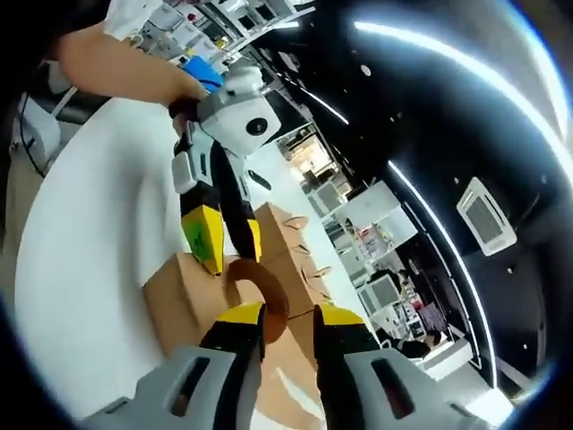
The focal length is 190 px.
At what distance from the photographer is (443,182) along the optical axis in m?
2.24

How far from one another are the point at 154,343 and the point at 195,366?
119mm

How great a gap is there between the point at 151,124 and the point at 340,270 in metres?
0.98

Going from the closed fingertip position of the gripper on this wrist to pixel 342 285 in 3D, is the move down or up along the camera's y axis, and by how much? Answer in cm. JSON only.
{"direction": "down", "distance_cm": 25.4}

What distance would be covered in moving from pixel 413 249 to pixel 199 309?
5.86 metres

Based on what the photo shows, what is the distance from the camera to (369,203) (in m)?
4.59

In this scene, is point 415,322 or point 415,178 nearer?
point 415,322

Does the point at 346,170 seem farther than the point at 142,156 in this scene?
Yes

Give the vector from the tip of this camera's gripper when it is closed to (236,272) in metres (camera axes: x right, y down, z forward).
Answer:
(-0.053, -0.011, 0.014)

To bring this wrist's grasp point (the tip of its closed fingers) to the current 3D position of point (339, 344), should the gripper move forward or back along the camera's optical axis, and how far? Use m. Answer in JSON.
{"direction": "back", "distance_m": 0.063}

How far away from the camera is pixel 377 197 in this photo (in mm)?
4561

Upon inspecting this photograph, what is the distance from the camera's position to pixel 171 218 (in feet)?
0.71

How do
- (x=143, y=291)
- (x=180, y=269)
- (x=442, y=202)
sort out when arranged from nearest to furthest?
(x=180, y=269), (x=143, y=291), (x=442, y=202)

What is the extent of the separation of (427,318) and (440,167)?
236.3 centimetres

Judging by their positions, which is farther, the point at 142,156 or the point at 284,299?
the point at 142,156

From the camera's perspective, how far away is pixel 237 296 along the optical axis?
0.14 m

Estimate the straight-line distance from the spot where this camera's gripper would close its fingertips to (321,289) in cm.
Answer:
18.6

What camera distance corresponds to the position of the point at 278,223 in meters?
0.31

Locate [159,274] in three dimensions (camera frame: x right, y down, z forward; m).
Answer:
(-0.100, 0.045, 0.116)

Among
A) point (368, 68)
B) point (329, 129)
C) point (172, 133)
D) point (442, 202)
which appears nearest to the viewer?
point (172, 133)

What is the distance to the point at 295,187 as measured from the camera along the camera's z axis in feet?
3.68

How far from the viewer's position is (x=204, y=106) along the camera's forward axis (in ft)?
0.53

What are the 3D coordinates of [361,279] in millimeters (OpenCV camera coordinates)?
(1194, 1039, 2867)

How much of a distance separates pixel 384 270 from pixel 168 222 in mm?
2798

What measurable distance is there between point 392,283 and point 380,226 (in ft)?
5.99

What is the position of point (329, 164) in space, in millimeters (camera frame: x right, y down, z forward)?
(1096, -1405, 4901)

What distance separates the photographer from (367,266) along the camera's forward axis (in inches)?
117.85
